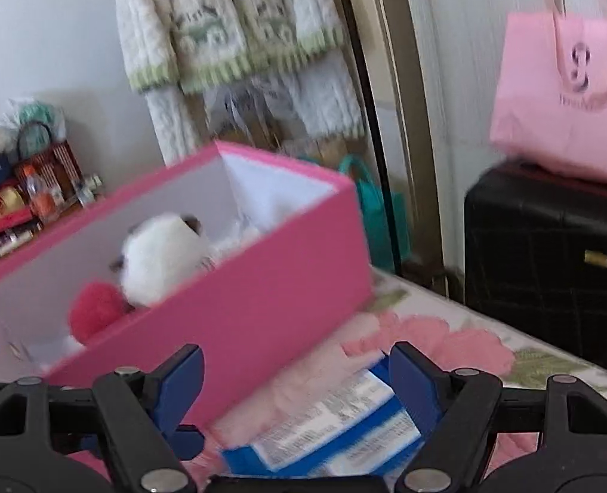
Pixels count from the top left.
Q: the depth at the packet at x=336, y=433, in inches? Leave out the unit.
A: 9.5
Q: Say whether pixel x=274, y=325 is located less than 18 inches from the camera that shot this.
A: Yes
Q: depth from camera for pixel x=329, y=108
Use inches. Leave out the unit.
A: 48.7
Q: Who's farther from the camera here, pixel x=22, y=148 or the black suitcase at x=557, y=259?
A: pixel x=22, y=148
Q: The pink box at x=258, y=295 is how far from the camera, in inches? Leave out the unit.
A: 10.6
